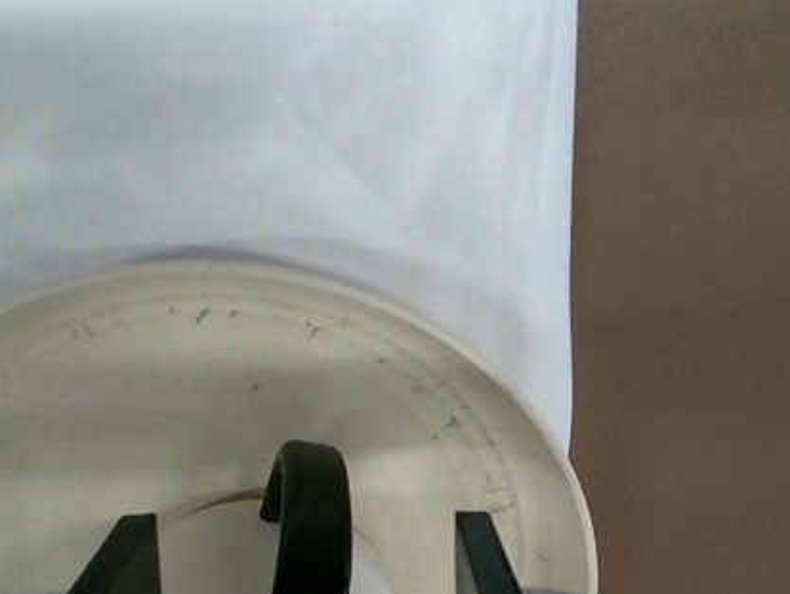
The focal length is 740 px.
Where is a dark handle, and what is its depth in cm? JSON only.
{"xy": [304, 570], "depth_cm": 15.7}
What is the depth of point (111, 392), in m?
0.214
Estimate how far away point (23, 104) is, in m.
0.193
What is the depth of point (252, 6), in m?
0.190
